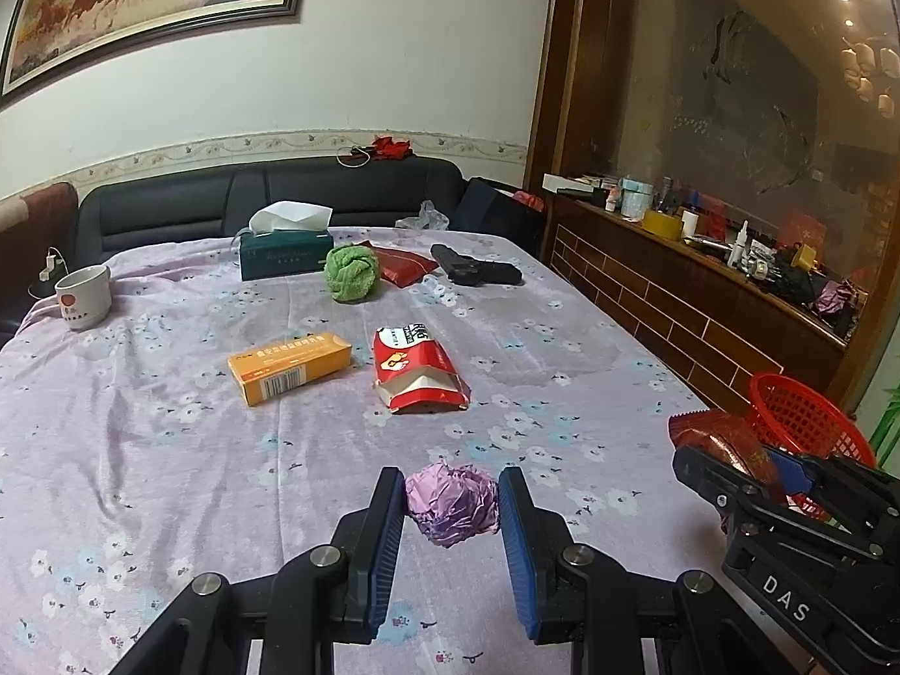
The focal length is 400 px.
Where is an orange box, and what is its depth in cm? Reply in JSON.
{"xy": [289, 366], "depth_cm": 30.9}
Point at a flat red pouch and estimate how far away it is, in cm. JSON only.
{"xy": [406, 264], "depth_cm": 56.8}
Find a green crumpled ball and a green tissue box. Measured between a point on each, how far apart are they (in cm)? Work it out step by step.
Green crumpled ball: pixel (350, 272), depth: about 46.4 cm
Green tissue box: pixel (287, 247), depth: about 52.0 cm
Difference in the image plane: about 12.9 cm
Depth difference = 52.0 - 46.4 = 5.6 cm
Straight-line distance = sqrt(difference in the image plane^2 + depth difference^2) = sqrt(12.9^2 + 5.6^2) = 14.1 cm
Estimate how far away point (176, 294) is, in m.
0.448
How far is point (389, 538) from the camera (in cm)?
9.0
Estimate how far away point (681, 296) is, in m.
0.791
